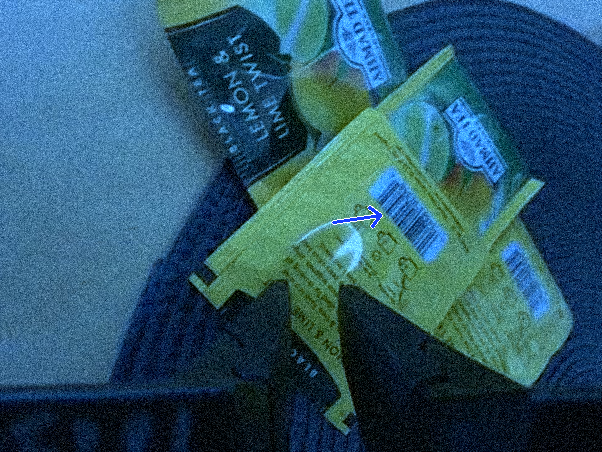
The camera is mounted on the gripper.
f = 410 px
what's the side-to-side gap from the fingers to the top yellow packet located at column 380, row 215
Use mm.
19 millimetres to the right.
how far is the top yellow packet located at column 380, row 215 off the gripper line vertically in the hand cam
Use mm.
19 millimetres up.
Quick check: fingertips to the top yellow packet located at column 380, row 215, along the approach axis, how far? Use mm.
17 millimetres.
